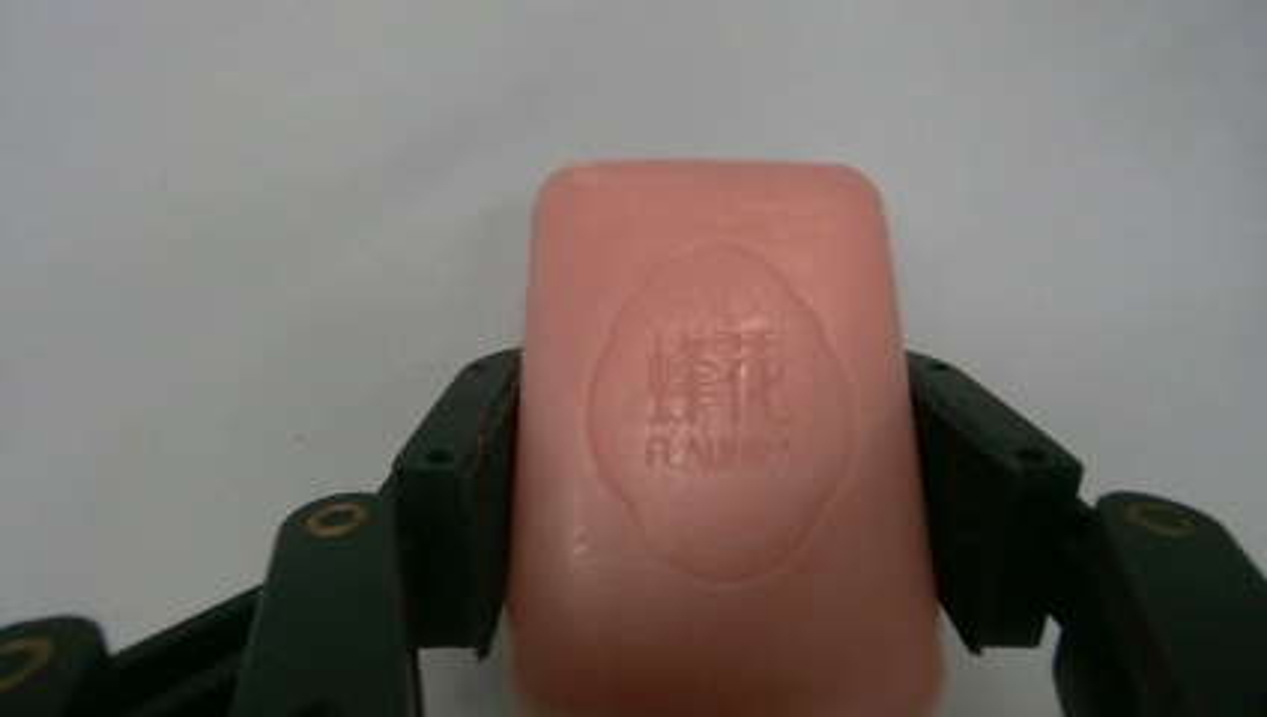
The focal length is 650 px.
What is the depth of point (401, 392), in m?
0.11
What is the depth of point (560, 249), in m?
0.08
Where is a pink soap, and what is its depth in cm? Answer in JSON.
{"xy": [724, 593], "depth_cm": 6.6}
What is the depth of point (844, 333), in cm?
7.4
